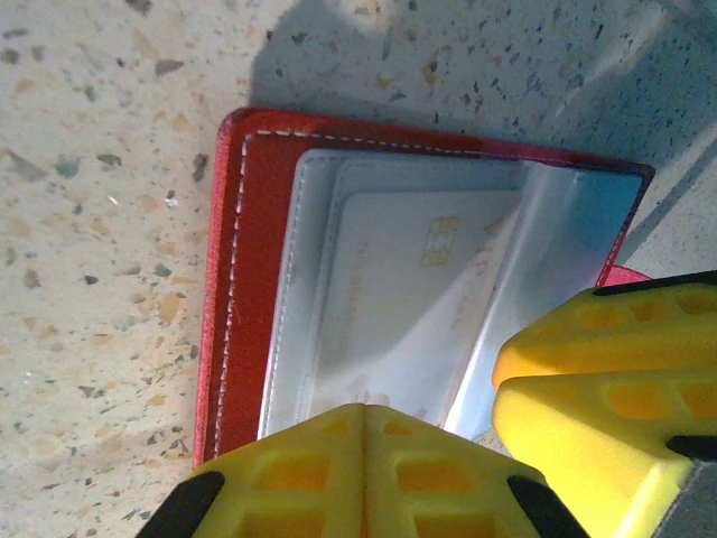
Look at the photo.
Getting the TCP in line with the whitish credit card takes 1 centimeter right and 3 centimeters up.
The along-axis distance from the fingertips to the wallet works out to 1 centimeter.
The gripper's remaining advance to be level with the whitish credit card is 2 centimeters.
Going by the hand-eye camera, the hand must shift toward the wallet up.
